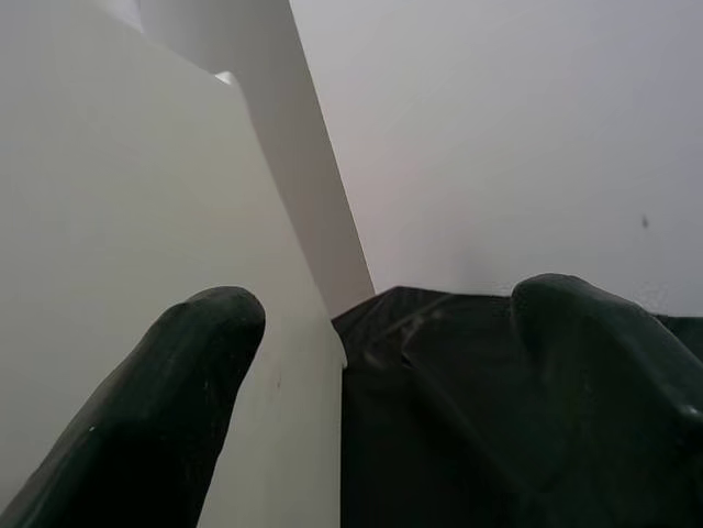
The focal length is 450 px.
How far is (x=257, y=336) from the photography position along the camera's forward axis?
98 mm

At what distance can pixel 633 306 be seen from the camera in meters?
0.07

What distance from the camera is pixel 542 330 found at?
87mm

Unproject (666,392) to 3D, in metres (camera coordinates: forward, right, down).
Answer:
(0.058, 0.042, 0.018)

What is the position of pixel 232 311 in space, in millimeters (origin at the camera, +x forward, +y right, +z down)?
(84, -23, 10)

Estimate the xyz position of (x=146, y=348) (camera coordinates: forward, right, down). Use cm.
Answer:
(7.0, -3.2, 1.4)

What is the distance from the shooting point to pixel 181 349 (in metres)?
0.07

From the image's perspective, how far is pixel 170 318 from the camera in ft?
0.25

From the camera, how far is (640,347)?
0.210 ft

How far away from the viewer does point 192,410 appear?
67 mm

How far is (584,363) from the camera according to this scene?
2.89 inches

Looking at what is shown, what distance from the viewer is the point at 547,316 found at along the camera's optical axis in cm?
8.6
